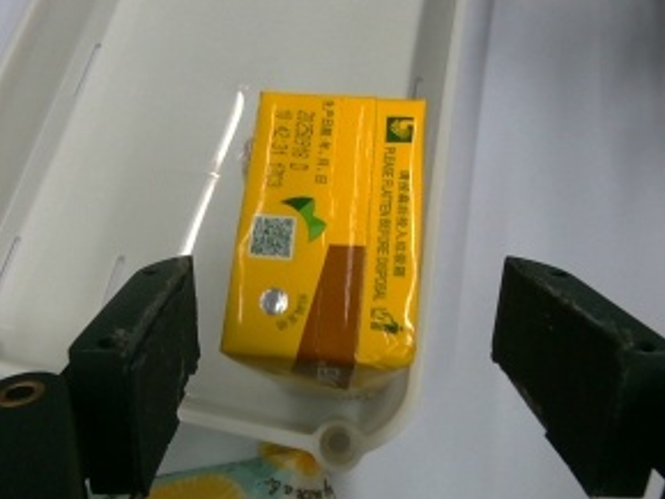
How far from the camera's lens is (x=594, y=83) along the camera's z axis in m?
0.24

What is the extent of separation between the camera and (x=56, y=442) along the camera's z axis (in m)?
0.06

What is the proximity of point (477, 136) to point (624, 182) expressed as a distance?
0.07 meters

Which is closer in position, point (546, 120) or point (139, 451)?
point (139, 451)

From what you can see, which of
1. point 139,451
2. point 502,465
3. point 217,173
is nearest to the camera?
point 139,451

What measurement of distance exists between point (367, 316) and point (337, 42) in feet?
0.65

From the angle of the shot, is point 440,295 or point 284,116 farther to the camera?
point 440,295

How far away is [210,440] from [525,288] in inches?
5.82

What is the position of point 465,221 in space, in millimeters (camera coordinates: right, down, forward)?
(59, -12, 224)

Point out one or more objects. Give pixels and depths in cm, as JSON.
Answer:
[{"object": "carton", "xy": [323, 238], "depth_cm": 11.0}]

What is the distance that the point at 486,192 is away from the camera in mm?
229

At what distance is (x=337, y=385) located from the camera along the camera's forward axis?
120 mm

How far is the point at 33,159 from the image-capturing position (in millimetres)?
241

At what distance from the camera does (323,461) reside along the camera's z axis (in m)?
0.16

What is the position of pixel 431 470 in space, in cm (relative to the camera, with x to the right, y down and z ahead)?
(3.8, 8.5, 19.1)

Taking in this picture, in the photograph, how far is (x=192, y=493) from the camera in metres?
0.16

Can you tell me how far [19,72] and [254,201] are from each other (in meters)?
0.19

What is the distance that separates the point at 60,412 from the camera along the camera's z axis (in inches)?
2.34
